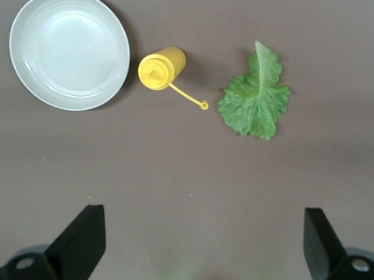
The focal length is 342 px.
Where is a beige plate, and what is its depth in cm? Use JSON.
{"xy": [69, 49], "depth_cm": 57.3}
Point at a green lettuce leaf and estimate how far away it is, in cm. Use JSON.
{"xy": [254, 98], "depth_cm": 57.4}
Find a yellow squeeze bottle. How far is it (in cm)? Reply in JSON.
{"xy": [162, 69], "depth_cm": 43.2}
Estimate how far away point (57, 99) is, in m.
0.581
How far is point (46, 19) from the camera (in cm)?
55.9
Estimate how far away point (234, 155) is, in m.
0.619
